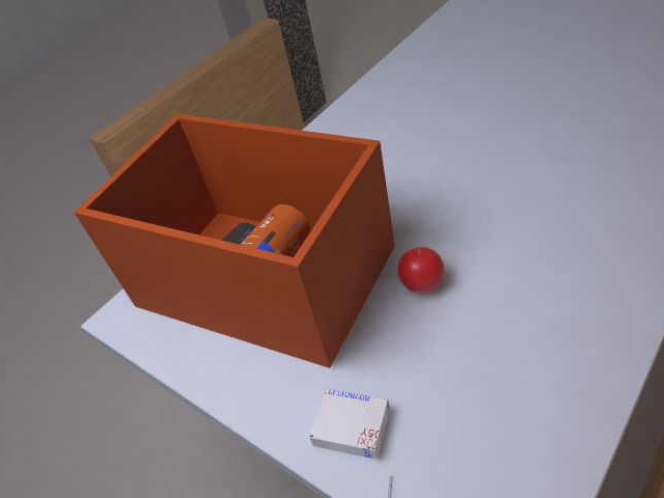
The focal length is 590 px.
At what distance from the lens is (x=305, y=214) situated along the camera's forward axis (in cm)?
103.8

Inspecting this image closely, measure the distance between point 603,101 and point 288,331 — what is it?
0.828 meters

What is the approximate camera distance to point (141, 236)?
82.6 cm

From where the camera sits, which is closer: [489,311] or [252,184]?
[489,311]

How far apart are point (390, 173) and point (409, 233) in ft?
0.577

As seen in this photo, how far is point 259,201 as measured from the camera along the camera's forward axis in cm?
107.1

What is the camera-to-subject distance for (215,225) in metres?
1.131

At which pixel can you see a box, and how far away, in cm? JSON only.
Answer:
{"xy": [351, 423], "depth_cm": 76.5}

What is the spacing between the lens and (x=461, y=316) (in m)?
0.884

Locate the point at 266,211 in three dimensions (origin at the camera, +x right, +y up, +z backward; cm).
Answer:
(-12.1, 7.0, -108.3)

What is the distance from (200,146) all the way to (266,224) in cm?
23.3

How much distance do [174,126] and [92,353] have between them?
4.194ft

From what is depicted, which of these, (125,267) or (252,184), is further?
(252,184)

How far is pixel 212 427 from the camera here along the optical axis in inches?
67.96

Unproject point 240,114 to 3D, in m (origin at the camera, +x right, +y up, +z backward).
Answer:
(-0.344, 0.504, -2.214)

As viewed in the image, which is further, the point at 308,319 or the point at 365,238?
the point at 365,238

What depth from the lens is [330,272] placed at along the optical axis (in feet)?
2.610

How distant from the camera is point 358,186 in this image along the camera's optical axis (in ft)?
2.697
